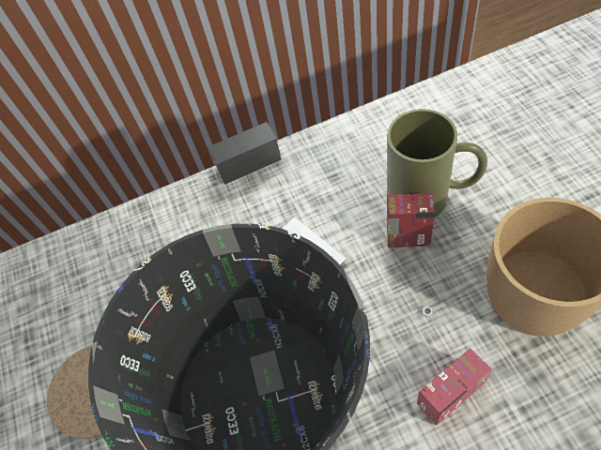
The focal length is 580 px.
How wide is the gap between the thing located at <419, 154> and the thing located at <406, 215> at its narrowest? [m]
0.008 metres
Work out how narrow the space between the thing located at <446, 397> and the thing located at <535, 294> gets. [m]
0.055 metres
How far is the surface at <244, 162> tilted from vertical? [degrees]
0 deg
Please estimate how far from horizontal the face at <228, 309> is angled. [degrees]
76 deg
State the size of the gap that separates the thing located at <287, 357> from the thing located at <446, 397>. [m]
0.063 metres
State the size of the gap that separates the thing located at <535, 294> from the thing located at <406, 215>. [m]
0.064 metres
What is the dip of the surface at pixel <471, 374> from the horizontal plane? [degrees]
0 deg
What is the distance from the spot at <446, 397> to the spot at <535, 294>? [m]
0.122 metres
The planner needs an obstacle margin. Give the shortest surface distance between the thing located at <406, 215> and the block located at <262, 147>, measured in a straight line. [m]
0.170 metres
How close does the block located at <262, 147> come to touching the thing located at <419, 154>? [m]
0.144 metres
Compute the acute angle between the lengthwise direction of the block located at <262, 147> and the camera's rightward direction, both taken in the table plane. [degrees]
25 deg
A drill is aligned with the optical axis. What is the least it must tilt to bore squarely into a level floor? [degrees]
32 deg
